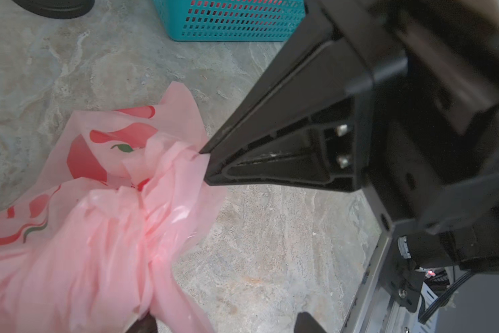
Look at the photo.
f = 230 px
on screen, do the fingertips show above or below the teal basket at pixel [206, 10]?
The fingertips appear below the teal basket at pixel [206, 10] in the shot.
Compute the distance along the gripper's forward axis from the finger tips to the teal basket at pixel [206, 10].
That'd be 354mm.
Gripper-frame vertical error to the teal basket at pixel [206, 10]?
Move the gripper 160mm up.
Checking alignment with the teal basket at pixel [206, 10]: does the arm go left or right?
Left, as far as I can tell.
